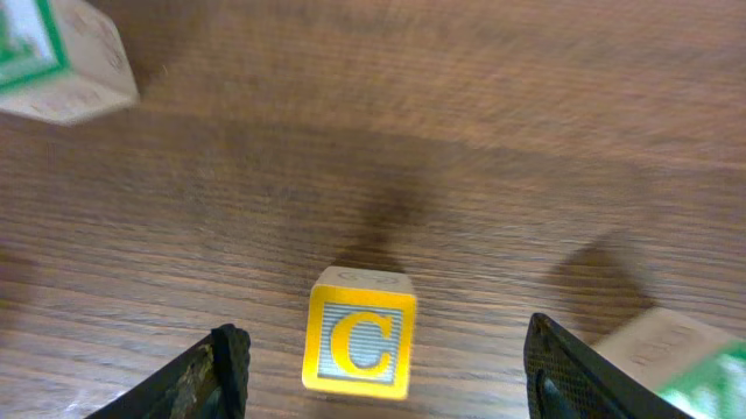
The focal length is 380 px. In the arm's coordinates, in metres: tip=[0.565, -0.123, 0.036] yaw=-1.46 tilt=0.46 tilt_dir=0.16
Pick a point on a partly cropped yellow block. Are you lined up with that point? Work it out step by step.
Partly cropped yellow block: at (364, 302)
Where the gripper would land: (371, 331)
Gap right in the picture: about -0.002 m
Gap up in the picture: about 0.008 m
Picture right, in the arm's axes = (cos(yaw), sin(yaw)) = (cos(-1.46), sin(-1.46)) = (0.111, -0.994)
Picture up, in the arm's axes = (-sin(yaw), cos(yaw)) = (0.994, 0.111)
Move = gap right * picture right + gap up * picture up = -0.002 * (0.111, -0.994) + 0.008 * (0.994, 0.111) = (0.008, 0.003) m
Goal = tip + move = (0.565, -0.123) + (0.008, 0.003) = (0.573, -0.120) m
Length of the move = sqrt(0.008^2 + 0.003^2) = 0.009 m
Lined up (within 0.02 m)? 0.009 < 0.02, so yes
